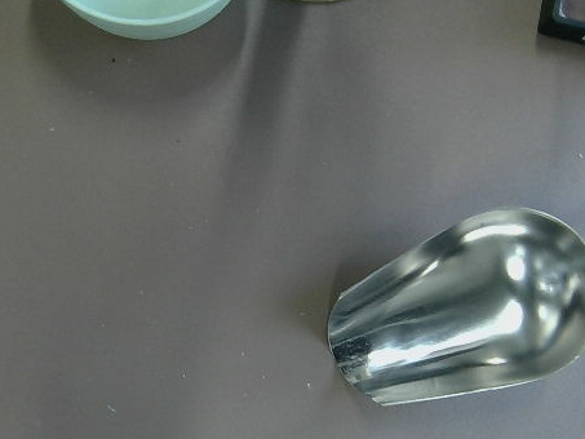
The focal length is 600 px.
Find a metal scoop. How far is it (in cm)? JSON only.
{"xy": [466, 311], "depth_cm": 33.9}
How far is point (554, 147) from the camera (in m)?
0.375
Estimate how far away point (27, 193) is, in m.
0.364
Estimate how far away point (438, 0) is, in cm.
38.2
